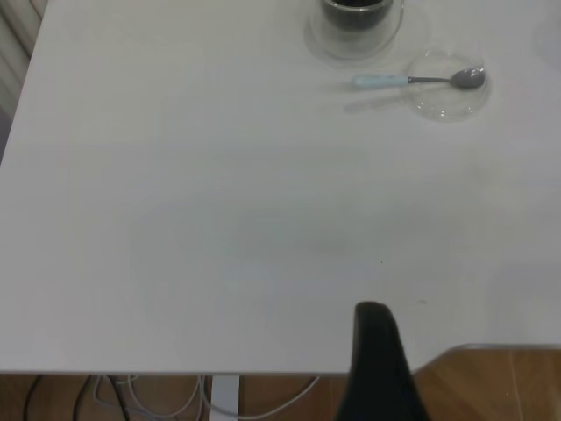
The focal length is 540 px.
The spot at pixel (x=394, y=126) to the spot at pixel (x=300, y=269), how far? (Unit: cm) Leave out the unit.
18.0
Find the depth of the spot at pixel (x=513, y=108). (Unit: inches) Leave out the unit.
21.4
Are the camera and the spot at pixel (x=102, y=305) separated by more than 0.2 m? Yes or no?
yes
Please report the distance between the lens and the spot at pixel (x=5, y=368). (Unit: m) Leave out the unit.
0.456
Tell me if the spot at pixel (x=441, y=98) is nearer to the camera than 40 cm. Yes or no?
no
